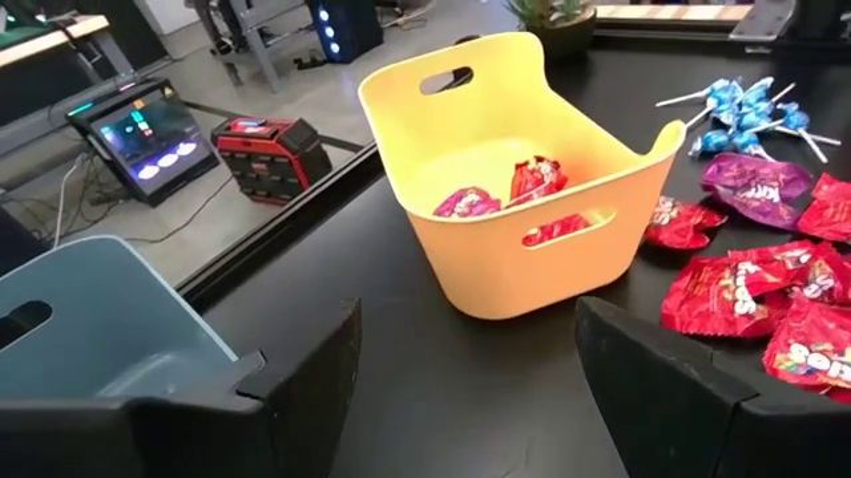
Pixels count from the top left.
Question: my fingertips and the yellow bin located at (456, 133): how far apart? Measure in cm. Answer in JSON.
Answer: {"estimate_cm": 40.1}

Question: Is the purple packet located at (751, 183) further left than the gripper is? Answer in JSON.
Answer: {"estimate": false}

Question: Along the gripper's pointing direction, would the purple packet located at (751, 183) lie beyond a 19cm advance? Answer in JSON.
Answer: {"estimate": true}

